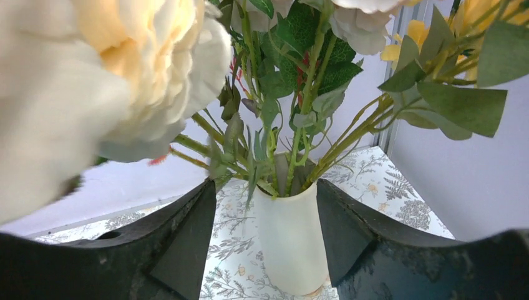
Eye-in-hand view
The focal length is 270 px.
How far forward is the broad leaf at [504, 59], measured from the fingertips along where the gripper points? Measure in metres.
Counting only the direction the gripper points, the broad leaf at [504, 59] is ahead of the jaw tips by 0.022 metres.
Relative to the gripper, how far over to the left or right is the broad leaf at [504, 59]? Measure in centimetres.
The left/right displacement of the broad leaf at [504, 59] relative to the tool tip is 10.2 centimetres right.
